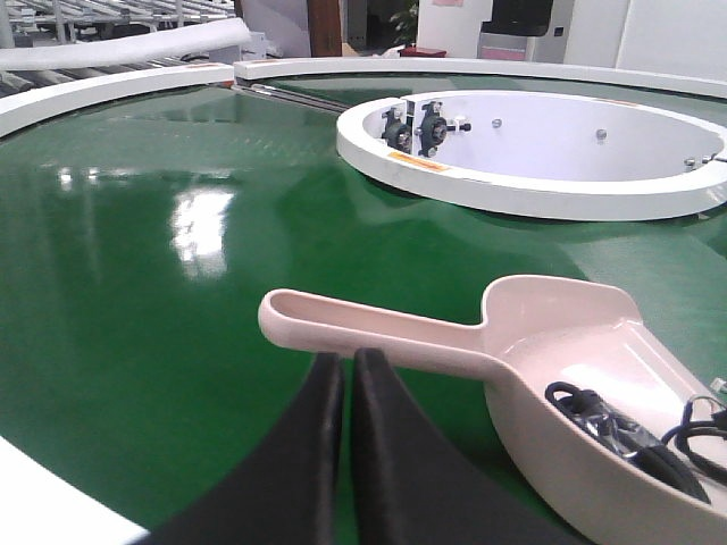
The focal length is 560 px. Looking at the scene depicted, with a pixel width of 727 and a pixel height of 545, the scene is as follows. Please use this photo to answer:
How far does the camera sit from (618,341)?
410 millimetres

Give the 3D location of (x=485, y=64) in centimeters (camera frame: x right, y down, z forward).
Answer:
(39.6, -52.5, 162.0)

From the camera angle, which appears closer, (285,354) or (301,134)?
(285,354)

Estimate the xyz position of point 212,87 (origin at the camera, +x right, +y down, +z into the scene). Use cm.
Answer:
(-30.6, -36.1, 128.4)

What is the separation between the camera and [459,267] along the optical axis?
51.4 cm

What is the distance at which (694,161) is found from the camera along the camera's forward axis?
87.2 cm

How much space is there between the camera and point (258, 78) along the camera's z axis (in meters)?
1.406

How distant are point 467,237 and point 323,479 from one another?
0.511 m

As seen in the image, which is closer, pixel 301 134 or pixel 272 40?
pixel 301 134

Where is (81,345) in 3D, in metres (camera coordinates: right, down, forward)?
(-0.182, 0.068, 0.387)

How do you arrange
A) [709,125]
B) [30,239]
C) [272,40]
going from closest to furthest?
[30,239]
[709,125]
[272,40]

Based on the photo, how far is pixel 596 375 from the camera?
37.3 cm

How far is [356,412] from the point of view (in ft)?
0.358

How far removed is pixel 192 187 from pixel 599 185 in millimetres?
464

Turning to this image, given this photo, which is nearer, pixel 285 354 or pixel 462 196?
pixel 285 354

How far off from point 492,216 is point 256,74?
3.077 ft

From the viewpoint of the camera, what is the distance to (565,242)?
0.570m

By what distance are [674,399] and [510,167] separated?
2.762 feet

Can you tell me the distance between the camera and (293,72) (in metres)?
1.462

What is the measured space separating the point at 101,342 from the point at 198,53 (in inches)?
60.84

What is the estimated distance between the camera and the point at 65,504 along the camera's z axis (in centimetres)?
26.9

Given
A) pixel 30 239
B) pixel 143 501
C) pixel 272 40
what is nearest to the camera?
pixel 143 501
